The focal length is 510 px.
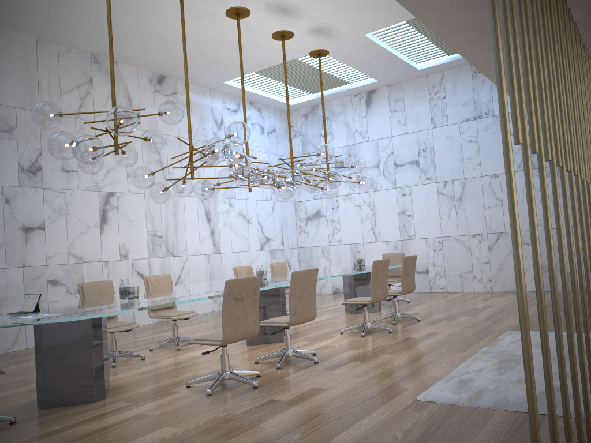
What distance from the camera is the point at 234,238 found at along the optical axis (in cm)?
1187

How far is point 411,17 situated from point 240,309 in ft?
20.9

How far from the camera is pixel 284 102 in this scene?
13.2 m

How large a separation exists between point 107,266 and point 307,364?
511 centimetres

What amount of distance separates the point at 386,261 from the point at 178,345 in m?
3.04

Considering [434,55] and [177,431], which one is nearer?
[177,431]

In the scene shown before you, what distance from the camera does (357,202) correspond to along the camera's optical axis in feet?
42.2

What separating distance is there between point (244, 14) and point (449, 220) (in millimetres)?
6638

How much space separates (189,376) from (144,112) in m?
6.40

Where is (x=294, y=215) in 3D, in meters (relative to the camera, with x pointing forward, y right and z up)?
(13.92, -0.02, 0.16)

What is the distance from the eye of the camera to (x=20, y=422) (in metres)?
4.08

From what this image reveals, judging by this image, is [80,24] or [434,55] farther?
[434,55]

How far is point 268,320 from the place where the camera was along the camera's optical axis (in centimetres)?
563

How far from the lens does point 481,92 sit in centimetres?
1111

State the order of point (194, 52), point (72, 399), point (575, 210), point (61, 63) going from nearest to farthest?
point (575, 210) → point (72, 399) → point (61, 63) → point (194, 52)

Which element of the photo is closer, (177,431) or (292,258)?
(177,431)

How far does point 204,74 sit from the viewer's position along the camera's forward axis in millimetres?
10702

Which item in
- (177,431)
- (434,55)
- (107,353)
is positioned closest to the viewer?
(177,431)

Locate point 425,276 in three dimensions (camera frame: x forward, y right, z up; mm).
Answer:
(11816, 3005, -1272)

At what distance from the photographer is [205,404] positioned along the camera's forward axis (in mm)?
4218

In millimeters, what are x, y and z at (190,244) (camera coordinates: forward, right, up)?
(10750, -2200, -491)

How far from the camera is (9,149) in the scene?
789 centimetres

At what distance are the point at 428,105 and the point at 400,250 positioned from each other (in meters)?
3.43
